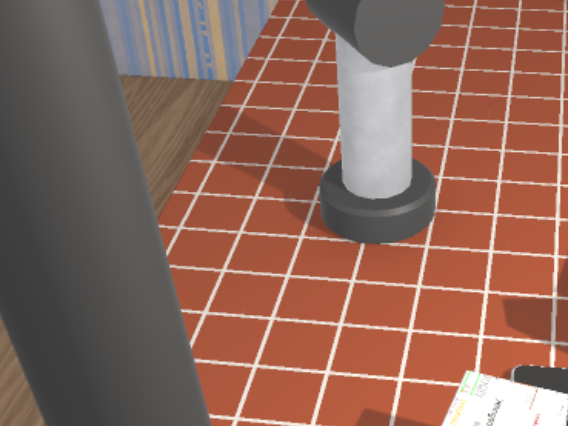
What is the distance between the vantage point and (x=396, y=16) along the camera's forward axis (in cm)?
76.3

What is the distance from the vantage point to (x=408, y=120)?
2.761 feet

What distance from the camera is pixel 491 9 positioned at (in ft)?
4.08

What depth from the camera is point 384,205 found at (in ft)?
2.81

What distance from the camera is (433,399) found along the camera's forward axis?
28.14 inches

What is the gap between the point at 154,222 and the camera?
12.22 inches
